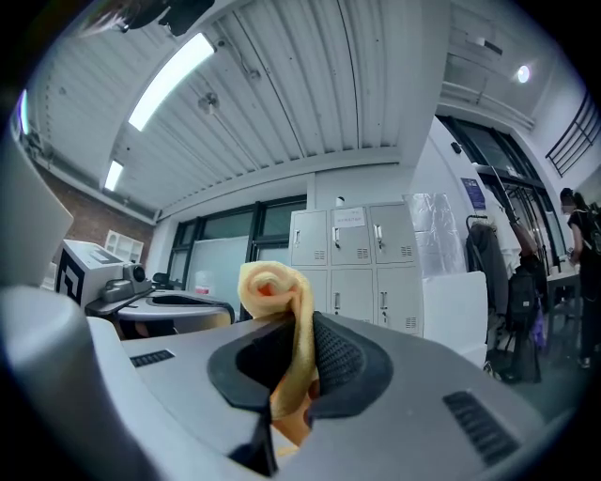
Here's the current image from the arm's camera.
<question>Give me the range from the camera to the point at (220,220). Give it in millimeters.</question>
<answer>2696 mm</answer>
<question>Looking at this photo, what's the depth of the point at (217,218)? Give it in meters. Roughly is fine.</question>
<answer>2.74 m</answer>
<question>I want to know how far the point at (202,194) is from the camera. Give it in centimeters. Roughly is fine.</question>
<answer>245 cm</answer>
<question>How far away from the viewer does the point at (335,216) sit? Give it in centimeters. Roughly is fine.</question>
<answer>105 cm</answer>
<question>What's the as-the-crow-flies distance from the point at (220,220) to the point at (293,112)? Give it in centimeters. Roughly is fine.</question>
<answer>239 cm</answer>
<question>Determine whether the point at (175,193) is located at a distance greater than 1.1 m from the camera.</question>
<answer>yes</answer>
